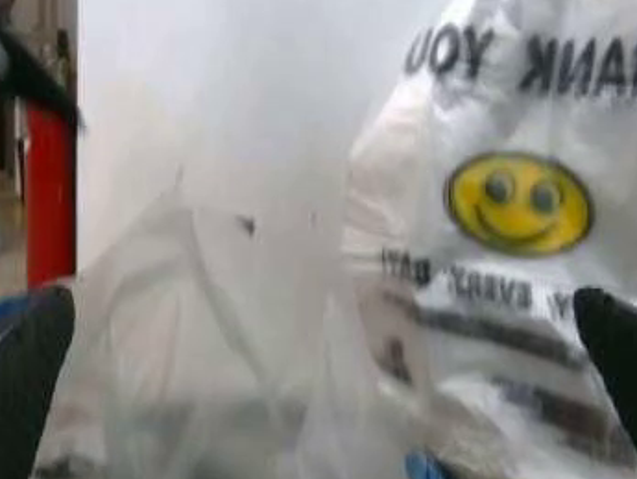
> distance the spot at pixel 567,219 and the spot at pixel 564,411
Use cm. Roughly is fine. Digits only.
11
> what depth is the spot at pixel 342,169 at
Use cm. Roughly is fine. Digits only.
64
> What is the depth value of the spot at pixel 235,54 in cm? Roughly is fine. Digits only.
74
> Please tell me the depth of the spot at pixel 564,411 as seen from the camera. Use cm. Roughly is fine. Digits only.
48
> Where along the depth axis is the spot at pixel 523,73, counting from the camera in cm? Roughly is fine. Digits only.
50
> how far away is the spot at pixel 567,219 from the camera in this shot
Use cm. Roughly is fine. Digits only.
49
> Which of the spot at pixel 451,282 and the spot at pixel 248,4 is at the greater distance from the camera?
spot at pixel 248,4
> Can you estimate how far the spot at pixel 523,73 is from the spot at pixel 248,4 in cm? Roughly is fine. Digits only.
35
